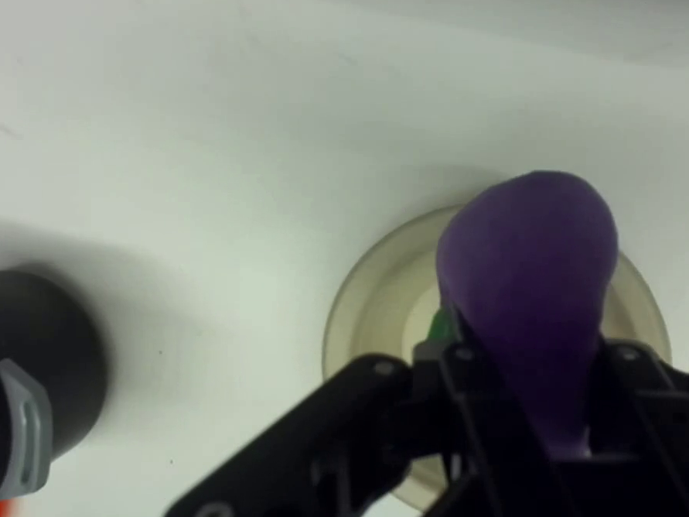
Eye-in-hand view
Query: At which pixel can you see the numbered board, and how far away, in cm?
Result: Not in the image
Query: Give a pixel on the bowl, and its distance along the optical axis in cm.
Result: (369,313), 30 centimetres
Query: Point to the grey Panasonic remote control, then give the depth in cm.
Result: Not in view
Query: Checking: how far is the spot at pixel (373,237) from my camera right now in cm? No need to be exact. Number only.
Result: 30
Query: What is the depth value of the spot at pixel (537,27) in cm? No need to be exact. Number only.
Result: 26
